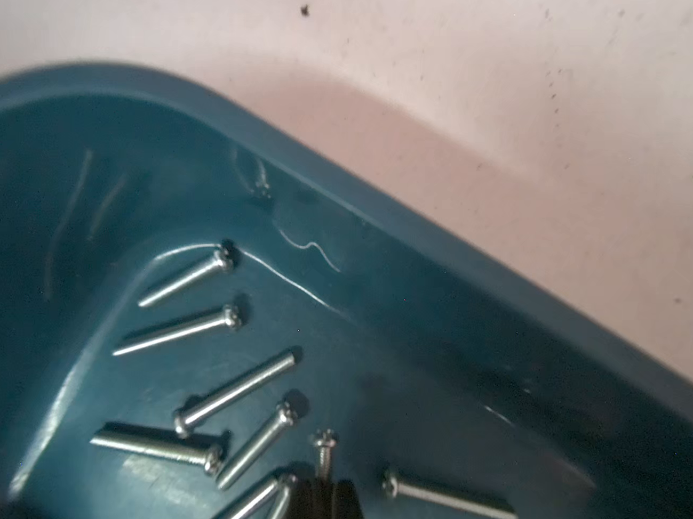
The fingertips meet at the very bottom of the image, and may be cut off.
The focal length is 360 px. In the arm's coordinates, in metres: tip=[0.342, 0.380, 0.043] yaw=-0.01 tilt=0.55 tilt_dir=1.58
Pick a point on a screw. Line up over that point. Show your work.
Screw: pixel (222, 319)
Spot straight below the gripper: (335, 470)
Offset right in the image ≈ -0.038 m
Offset up in the image ≈ 0.046 m
Image right, in the arm's axes = (cos(yaw), sin(yaw)) = (cos(-0.01), sin(-0.01)) = (1.000, -0.010)
Image up, in the arm's axes = (-sin(yaw), cos(yaw)) = (0.010, 1.000)
Move = offset right · image right + offset up · image up = -0.038 · (1.000, -0.010) + 0.046 · (0.010, 1.000) = (-0.038, 0.046) m
Goal = tip + move = (0.342, 0.380) + (-0.038, 0.046) = (0.304, 0.426) m
Length of the move = √((-0.038)² + 0.046²) = 0.060 m
Lined up already (within 0.02 m)? 0.060 ≥ 0.02, so no
